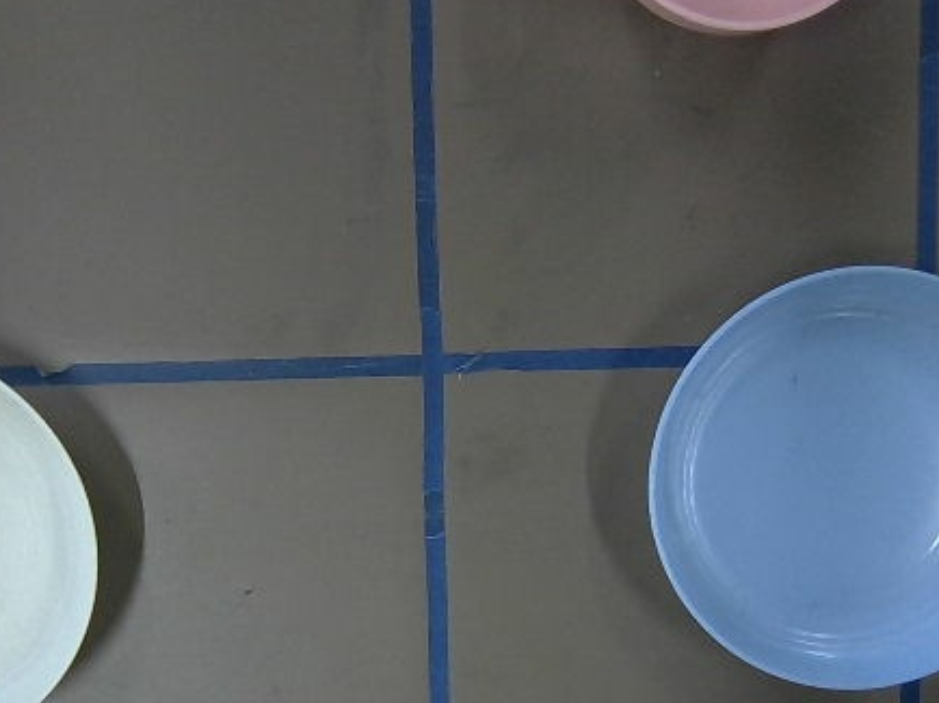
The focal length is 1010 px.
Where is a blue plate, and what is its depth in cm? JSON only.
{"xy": [862, 468], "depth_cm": 49.2}
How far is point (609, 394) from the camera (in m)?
0.492
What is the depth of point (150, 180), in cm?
47.9
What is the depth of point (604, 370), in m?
0.491
